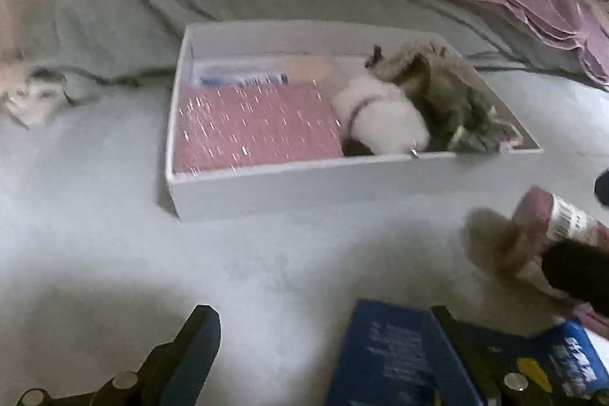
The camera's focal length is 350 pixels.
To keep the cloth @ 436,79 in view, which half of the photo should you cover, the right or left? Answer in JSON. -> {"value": "left"}
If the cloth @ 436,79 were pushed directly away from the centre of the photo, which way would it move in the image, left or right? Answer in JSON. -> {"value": "right"}
